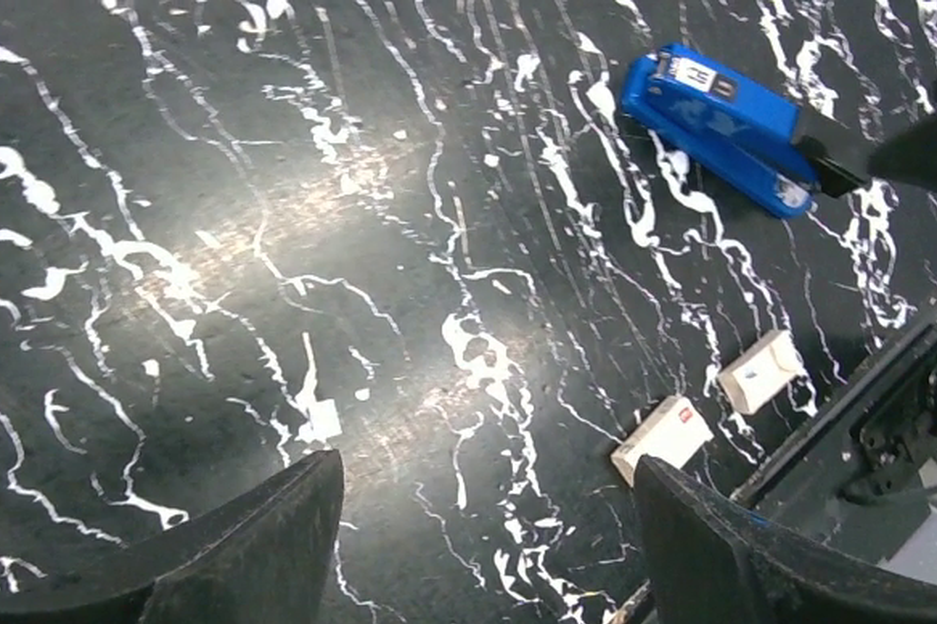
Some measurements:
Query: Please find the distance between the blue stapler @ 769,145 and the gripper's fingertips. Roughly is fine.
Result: About 0.30 m from the blue stapler @ 769,145.
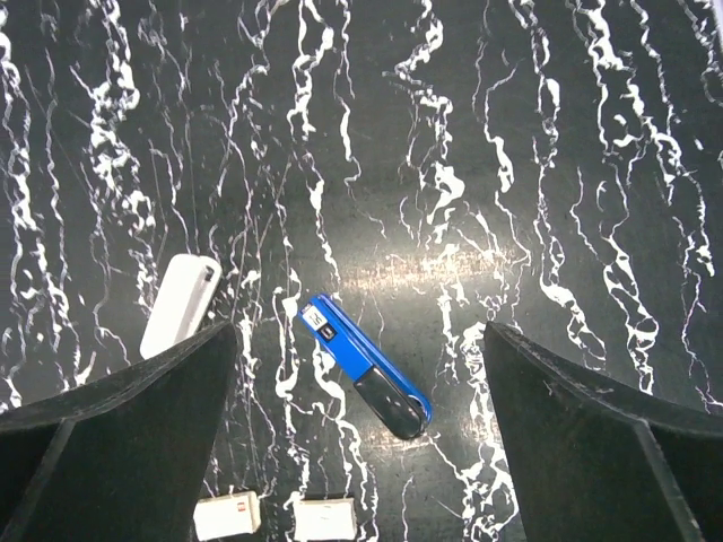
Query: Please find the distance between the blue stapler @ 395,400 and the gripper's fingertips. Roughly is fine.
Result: About 0.22 m from the blue stapler @ 395,400.
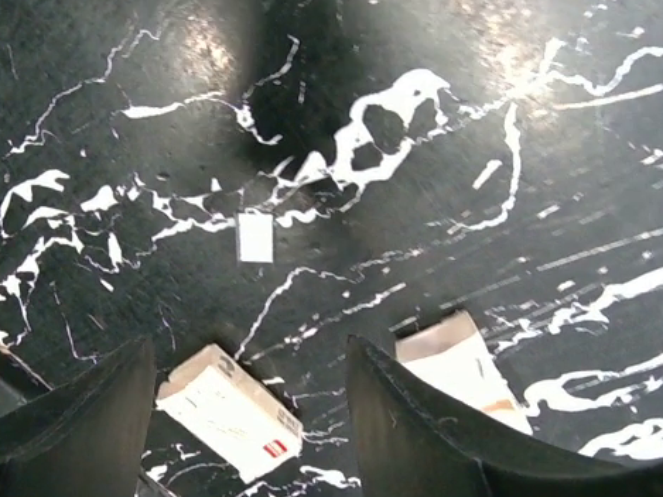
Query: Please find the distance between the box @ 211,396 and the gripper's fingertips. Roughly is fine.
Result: About 0.07 m from the box @ 211,396.
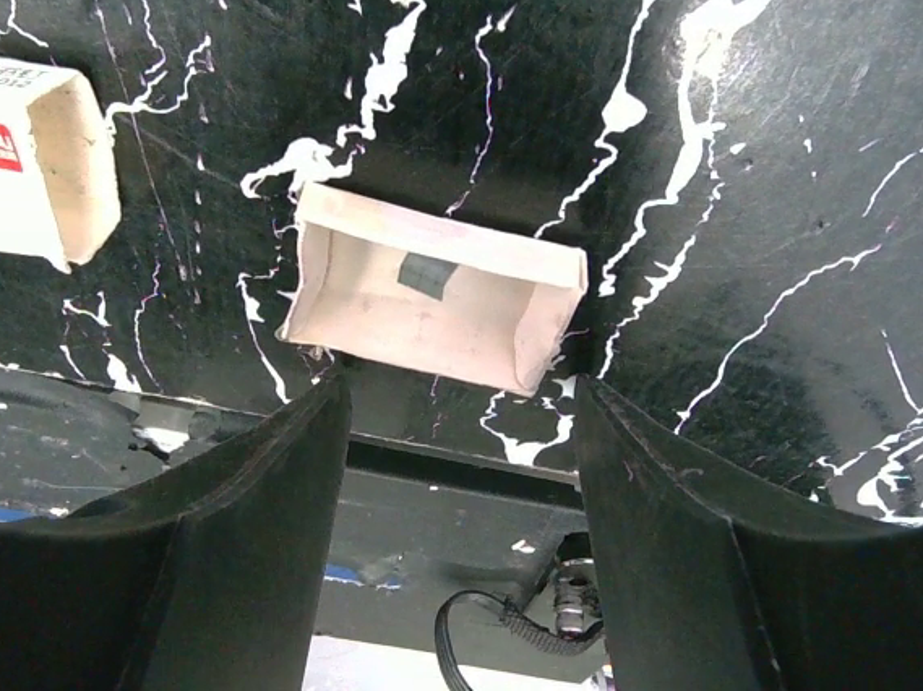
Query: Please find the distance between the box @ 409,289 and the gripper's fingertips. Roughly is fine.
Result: About 0.03 m from the box @ 409,289.
